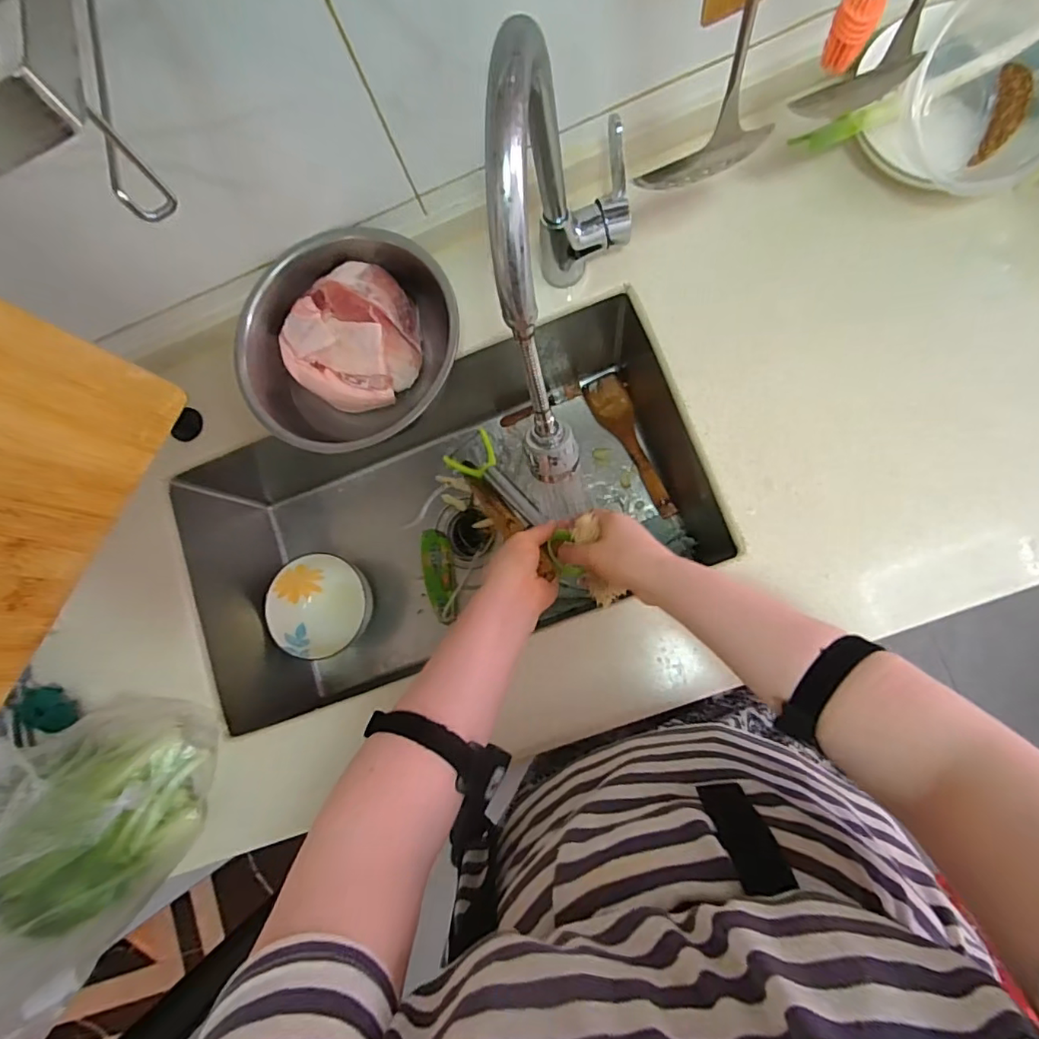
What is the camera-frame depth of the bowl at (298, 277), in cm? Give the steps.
Edges: (350, 225), (349, 451)
Actual span across the view ≈ 25.8 cm
Span in the image = sqrt((350 - 349)^2 + (451 - 225)^2) = 226 px
Focal length ≈ 540 px
Depth = focal length * actual span / span in the image = 540 * 25.8 / 226 = 61.6 cm
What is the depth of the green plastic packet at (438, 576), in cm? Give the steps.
Edges: (433, 528), (445, 624)
Actual span across the view ≈ 15.1 cm
Span in the image = sqrt((445 - 433)^2 + (624 - 528)^2) = 97 px
Depth = focal length * actual span / span in the image = 540 * 15.1 / 97 = 84.1 cm
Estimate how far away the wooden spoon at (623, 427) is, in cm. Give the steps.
Edges: (598, 379), (667, 517)
Actual span across the view ≈ 23.5 cm
Span in the image = sqrt((667 - 598)^2 + (517 - 379)^2) = 154 px
Depth = focal length * actual span / span in the image = 540 * 23.5 / 154 = 82.4 cm
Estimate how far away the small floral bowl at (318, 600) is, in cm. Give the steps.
Edges: (264, 607), (372, 607)
Actual span across the view ≈ 16.8 cm
Span in the image = 372 - 264 = 108 px
Depth = focal length * actual span / span in the image = 540 * 16.8 / 108 = 84.0 cm
